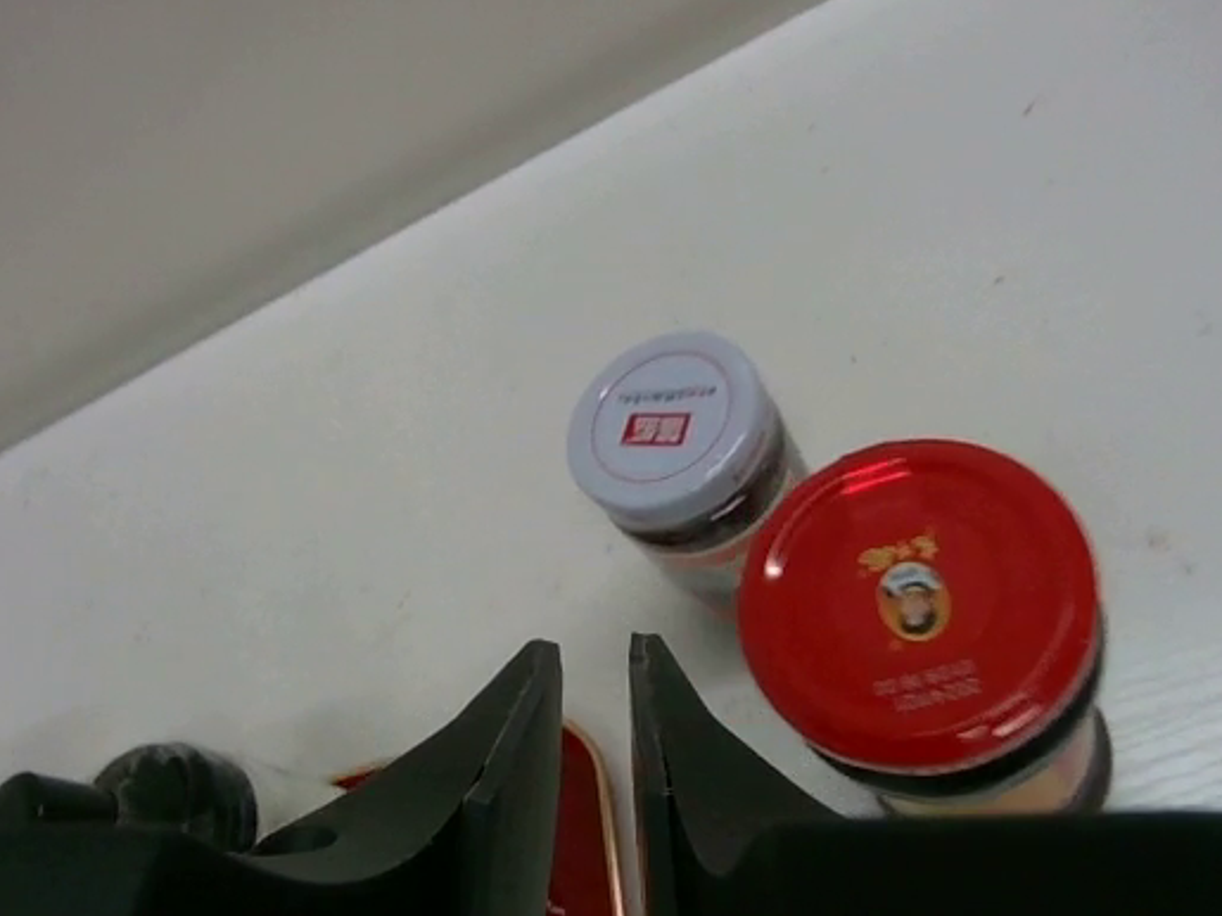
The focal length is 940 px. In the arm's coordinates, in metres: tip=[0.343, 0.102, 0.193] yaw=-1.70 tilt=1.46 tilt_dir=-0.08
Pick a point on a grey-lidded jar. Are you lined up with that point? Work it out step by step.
Grey-lidded jar: pixel (675, 435)
Going straight down, the gripper lands at: (873, 876)
Offset right in the image ≈ -0.015 m
Offset up in the image ≈ 0.104 m
Image right, in the arm's axes = (cos(yaw), sin(yaw)) = (cos(-1.70), sin(-1.70)) = (-0.129, -0.992)
Image up, in the arm's axes = (-sin(yaw), cos(yaw)) = (0.992, -0.129)
Move = offset right · image right + offset up · image up = -0.015 · (-0.129, -0.992) + 0.104 · (0.992, -0.129) = (0.105, 0.001) m
Goal = tip + move = (0.343, 0.102) + (0.105, 0.001) = (0.448, 0.103) m
Length of the move = √(0.105² + 0.001²) = 0.105 m
Lined up (within 0.02 m)? 0.105 ≥ 0.02, so no
